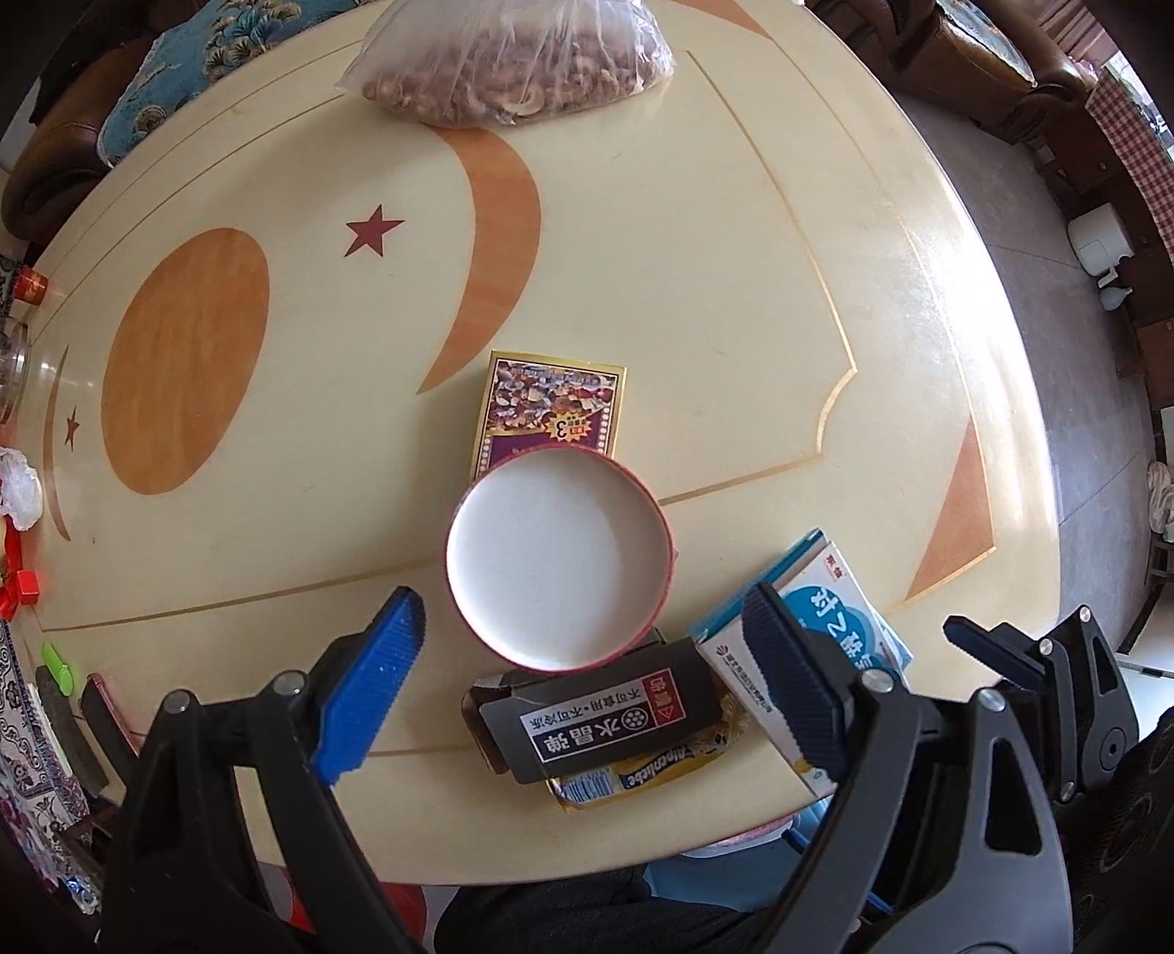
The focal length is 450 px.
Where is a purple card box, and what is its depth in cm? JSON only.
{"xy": [551, 403], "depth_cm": 18.9}
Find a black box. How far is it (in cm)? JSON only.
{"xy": [610, 716], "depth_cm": 17.6}
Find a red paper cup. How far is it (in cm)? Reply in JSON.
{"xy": [562, 558], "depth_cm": 9.9}
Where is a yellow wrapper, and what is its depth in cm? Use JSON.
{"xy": [646, 771], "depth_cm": 17.5}
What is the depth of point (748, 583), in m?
0.19
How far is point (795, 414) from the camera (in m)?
0.21
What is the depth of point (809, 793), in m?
0.20
